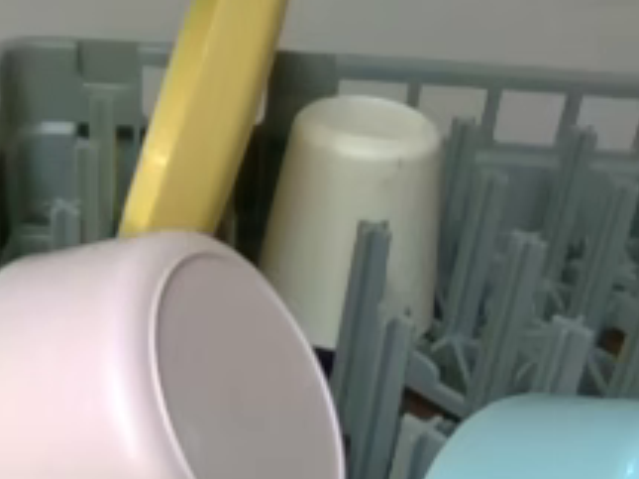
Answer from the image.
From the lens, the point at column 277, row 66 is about 46.5cm away.
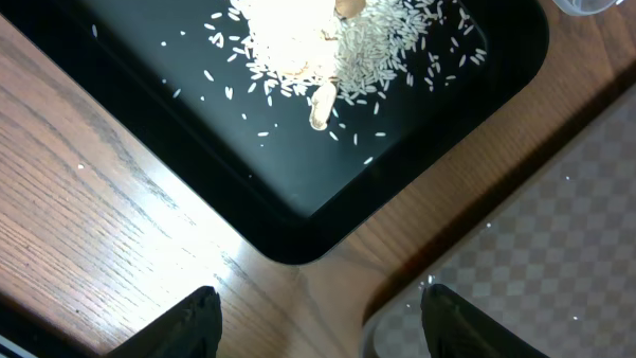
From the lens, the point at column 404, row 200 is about 22.9cm away.
